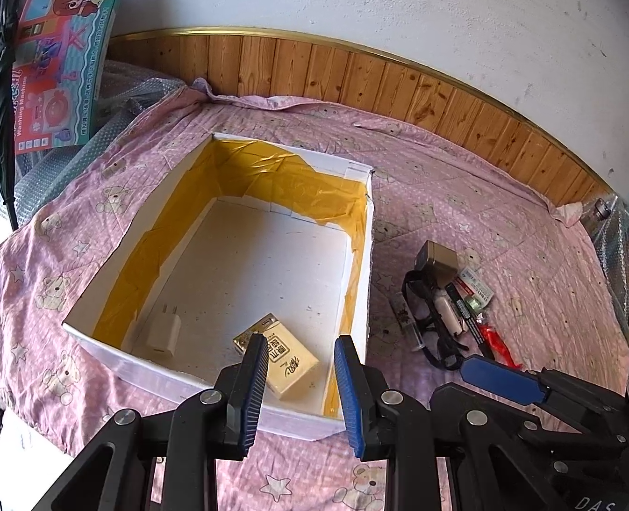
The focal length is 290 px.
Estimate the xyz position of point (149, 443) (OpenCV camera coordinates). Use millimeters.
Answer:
(-46, 53, 58)

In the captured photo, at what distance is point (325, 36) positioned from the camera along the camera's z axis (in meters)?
0.56

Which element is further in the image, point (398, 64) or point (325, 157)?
point (398, 64)

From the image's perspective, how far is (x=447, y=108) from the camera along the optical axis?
63.4 cm

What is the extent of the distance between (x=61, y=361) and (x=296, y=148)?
0.40m

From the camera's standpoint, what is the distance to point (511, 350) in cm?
35.7

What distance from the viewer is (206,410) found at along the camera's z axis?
0.225 feet

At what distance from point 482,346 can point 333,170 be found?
31.7cm

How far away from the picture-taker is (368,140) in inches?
26.25

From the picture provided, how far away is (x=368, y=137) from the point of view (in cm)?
67.8

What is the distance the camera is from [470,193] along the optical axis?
0.63 metres

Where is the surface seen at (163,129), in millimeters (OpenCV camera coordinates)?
(-344, -295, 551)

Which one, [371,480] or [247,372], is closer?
[247,372]

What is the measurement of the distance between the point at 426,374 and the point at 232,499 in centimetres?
25.9

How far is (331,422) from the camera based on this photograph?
152 mm

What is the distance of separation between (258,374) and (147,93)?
2.385 feet

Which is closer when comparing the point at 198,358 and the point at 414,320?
the point at 198,358
